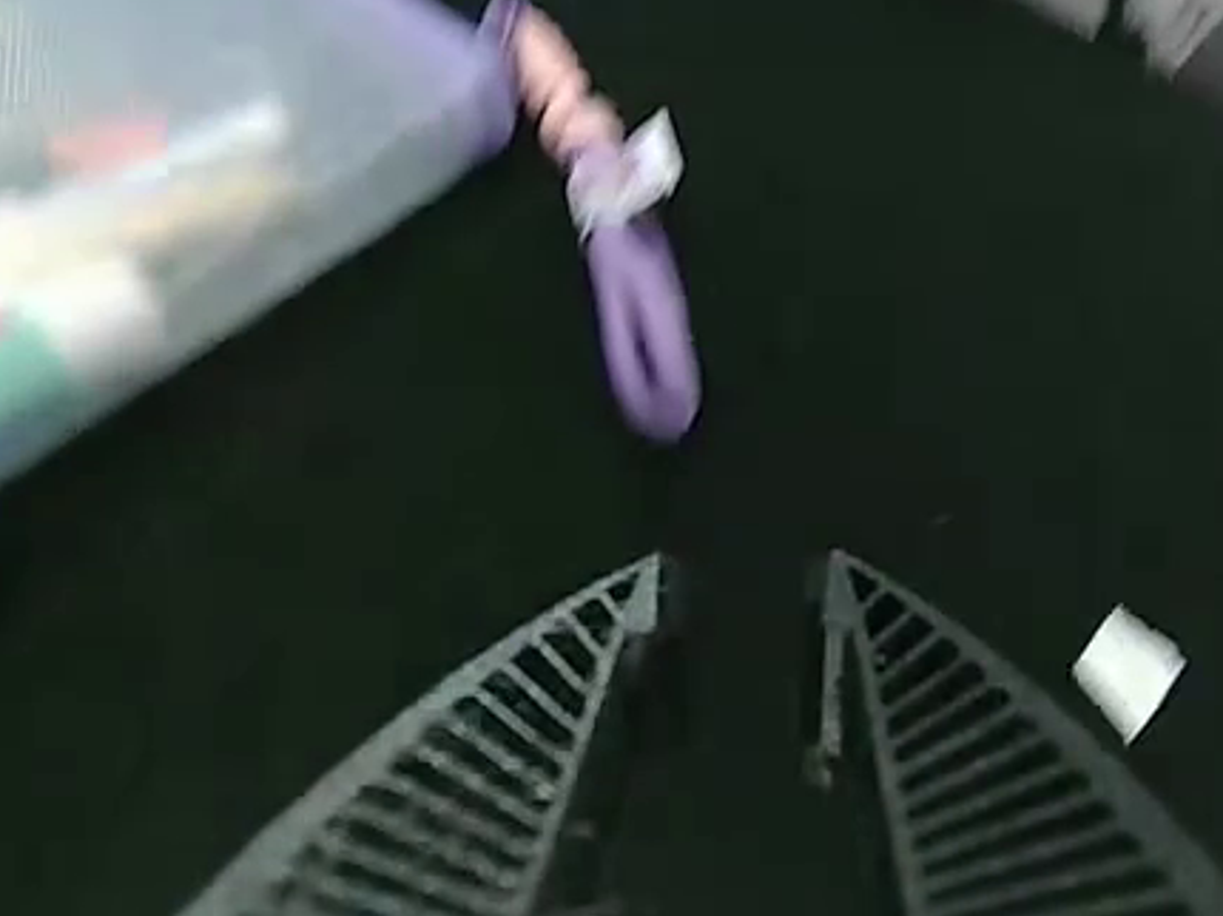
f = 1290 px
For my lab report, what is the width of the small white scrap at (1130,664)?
20 mm
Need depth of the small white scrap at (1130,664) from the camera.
299 mm
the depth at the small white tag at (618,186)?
311 mm
